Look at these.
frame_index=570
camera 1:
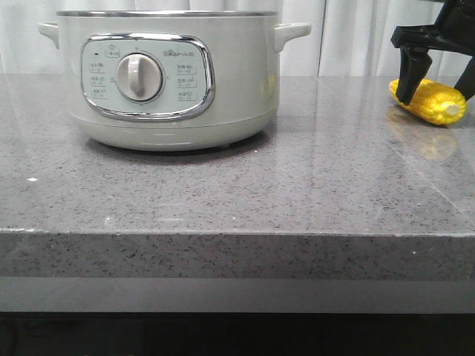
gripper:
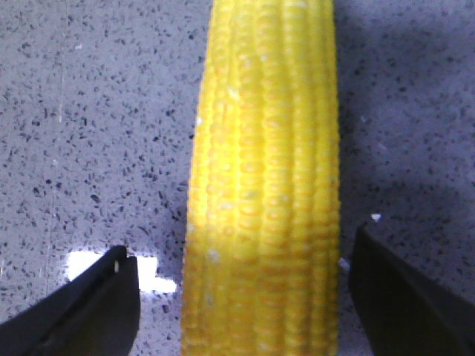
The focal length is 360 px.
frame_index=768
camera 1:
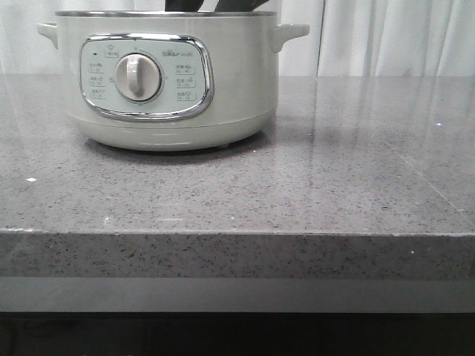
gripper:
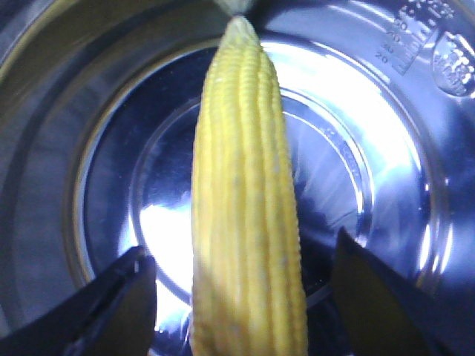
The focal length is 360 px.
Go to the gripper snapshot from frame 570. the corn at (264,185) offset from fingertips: 0.5 centimetres to the right, 3.2 centimetres up and 0.7 centimetres back
